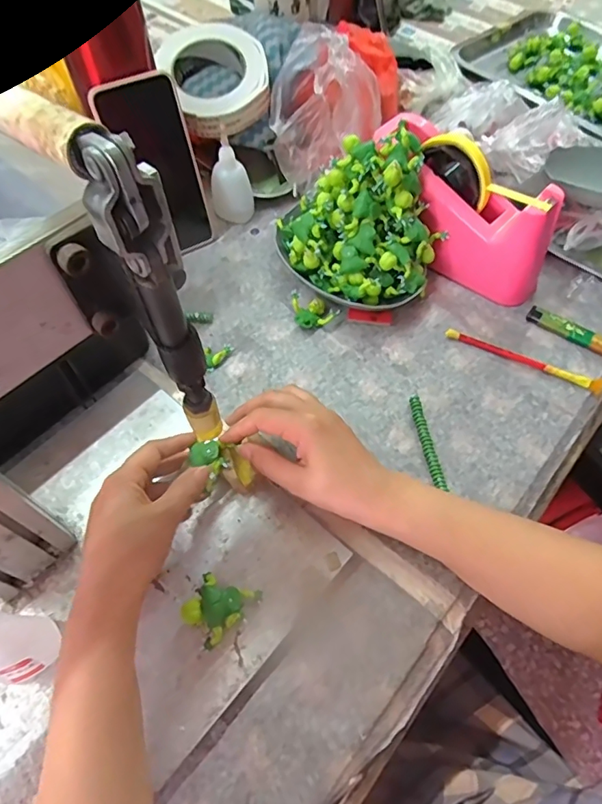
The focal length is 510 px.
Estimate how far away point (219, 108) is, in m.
0.534
